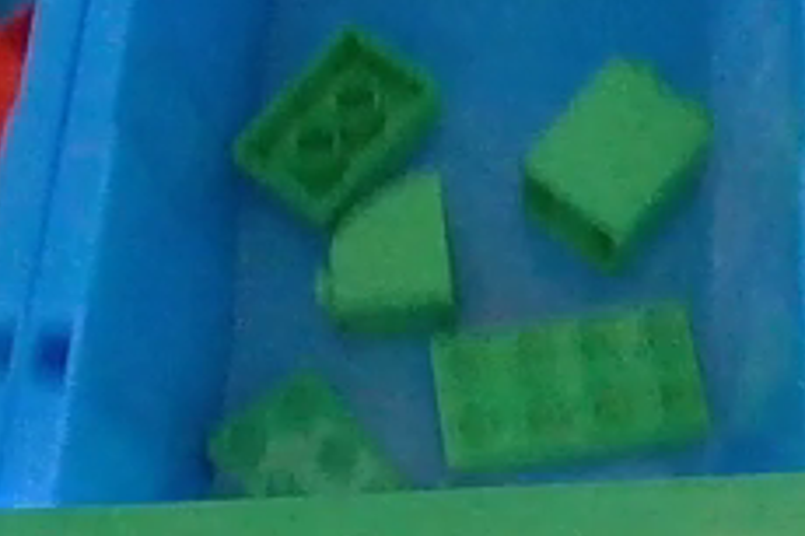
What width must the gripper clear to close on the green lego @ x=621, y=155?
1. 2.7 cm
2. 4.5 cm
Answer: 2. 4.5 cm
